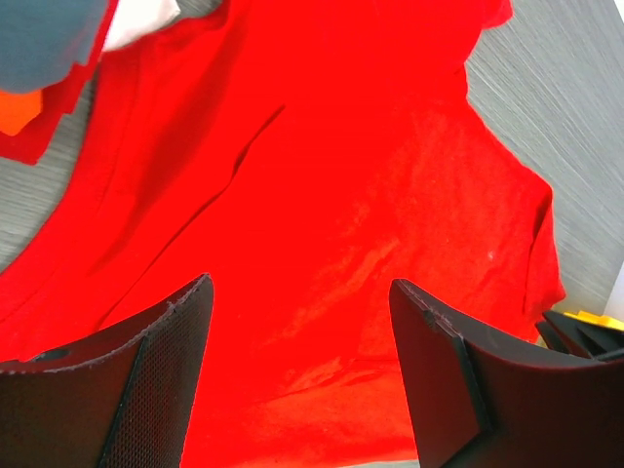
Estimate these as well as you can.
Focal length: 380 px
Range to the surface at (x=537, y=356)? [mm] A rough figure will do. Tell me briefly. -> Depth: 69mm.
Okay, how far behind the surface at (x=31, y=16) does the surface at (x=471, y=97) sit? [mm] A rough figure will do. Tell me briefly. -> It's 262mm deeper.
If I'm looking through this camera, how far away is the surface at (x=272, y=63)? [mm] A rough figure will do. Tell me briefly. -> The depth is 244mm.
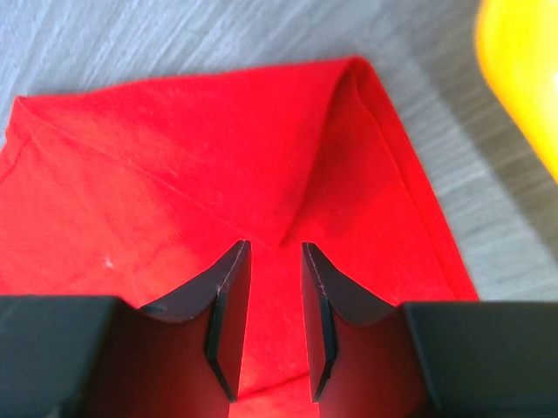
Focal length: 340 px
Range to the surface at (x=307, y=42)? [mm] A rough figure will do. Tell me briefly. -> Depth: 133mm.
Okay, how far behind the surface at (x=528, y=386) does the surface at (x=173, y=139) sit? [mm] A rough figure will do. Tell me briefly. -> It's 146mm deeper.
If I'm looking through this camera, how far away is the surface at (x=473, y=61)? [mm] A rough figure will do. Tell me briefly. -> The depth is 114mm.
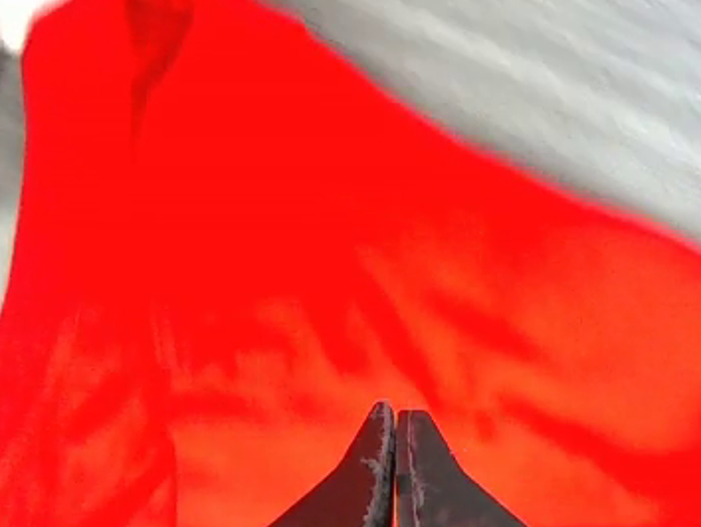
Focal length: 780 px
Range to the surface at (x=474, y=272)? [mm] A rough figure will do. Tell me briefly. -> Depth: 231mm.
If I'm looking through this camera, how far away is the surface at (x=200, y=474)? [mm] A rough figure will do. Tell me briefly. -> The depth is 238mm.
